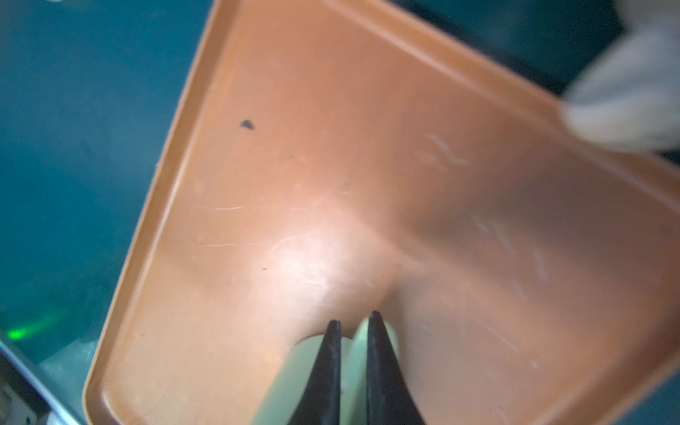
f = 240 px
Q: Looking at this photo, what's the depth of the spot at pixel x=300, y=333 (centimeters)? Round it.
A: Maybe 16 cm.
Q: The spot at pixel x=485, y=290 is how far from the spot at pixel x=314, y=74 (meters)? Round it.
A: It comes to 0.14 m.
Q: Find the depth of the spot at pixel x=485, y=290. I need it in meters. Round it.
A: Around 0.13 m.
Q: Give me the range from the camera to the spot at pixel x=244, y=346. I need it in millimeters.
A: Somewhere near 171 mm.
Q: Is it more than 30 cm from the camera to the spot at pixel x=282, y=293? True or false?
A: false
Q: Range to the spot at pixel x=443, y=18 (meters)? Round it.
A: Close to 0.11 m.
